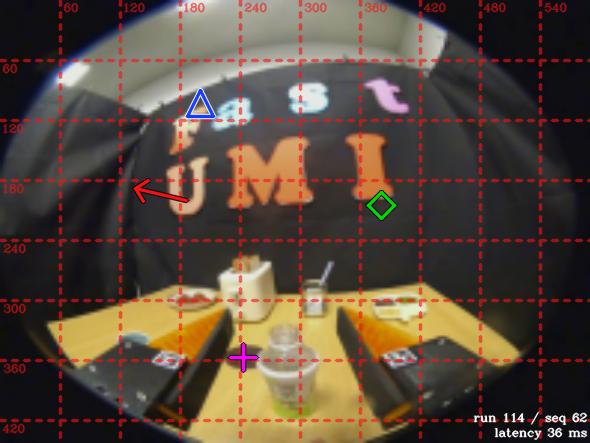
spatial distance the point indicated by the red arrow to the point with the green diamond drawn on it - 133.9 cm
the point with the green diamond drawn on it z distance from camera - 66.9 cm
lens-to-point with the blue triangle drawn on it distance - 91.9 cm
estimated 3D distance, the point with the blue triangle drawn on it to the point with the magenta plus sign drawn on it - 137.3 cm
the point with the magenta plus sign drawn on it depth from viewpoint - 30.9 cm
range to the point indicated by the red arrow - 95.7 cm
